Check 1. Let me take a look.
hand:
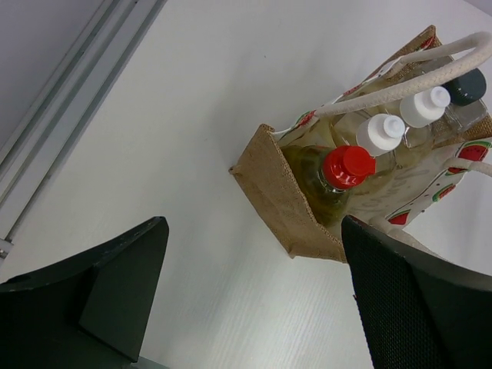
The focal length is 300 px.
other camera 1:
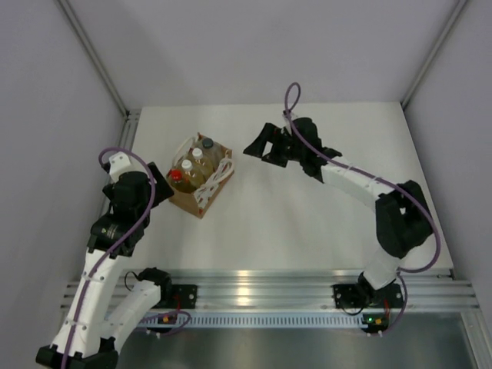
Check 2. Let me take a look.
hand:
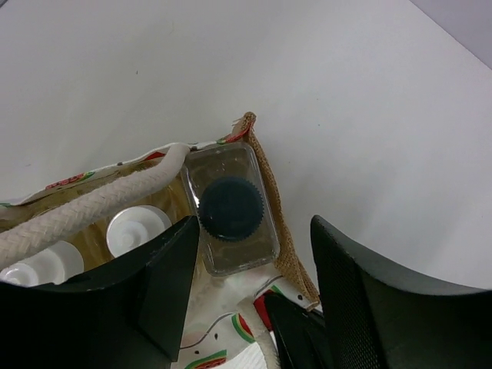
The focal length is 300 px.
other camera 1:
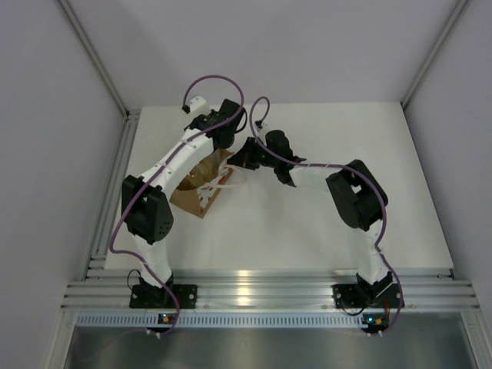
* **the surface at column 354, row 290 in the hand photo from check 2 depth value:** 83mm.
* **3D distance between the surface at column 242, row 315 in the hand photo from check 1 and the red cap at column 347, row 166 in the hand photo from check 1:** 249mm.
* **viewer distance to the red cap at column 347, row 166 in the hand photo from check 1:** 202mm.
